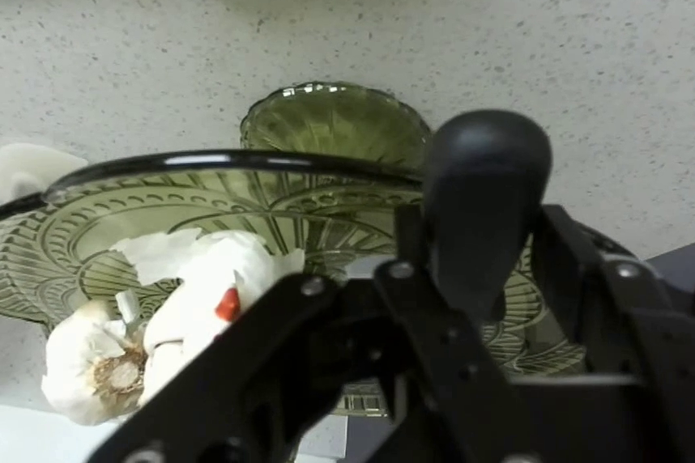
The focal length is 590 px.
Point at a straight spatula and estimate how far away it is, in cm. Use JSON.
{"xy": [488, 160], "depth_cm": 13.3}
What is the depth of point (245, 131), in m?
0.345
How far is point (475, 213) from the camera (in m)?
0.147
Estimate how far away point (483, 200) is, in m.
0.142
